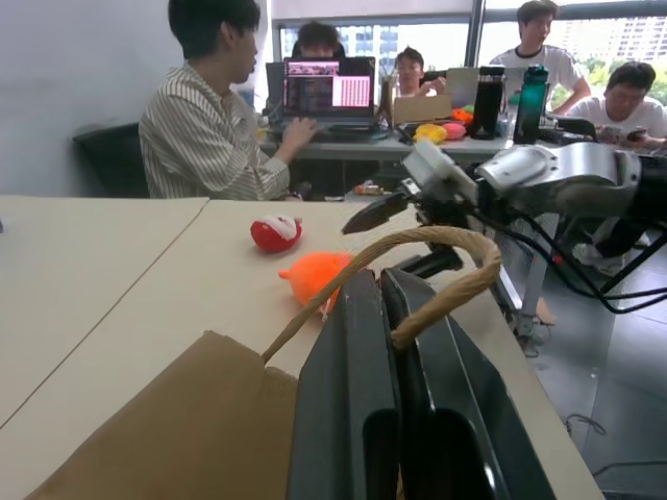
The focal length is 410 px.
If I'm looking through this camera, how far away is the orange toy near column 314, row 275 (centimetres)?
Approximately 43 centimeters.
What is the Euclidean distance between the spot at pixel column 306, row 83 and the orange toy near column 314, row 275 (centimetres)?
Approximately 98 centimeters.
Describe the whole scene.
A dark gripper holds the handle of a brown paper bag over a pale table, where a red and white object and a bright orange toy also lie. Another robot arm reaches in from the right. Behind the table, several people are gathered around a desk with a laptop, bottles and other items, in a room with large windows.
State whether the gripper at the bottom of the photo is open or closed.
Closed or nearly closed
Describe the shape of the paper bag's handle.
It is a twisted cord bent into a curved loop.
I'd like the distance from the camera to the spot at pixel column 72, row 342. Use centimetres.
Approximately 37 centimeters.
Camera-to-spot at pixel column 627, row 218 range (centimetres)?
Approximately 37 centimeters.
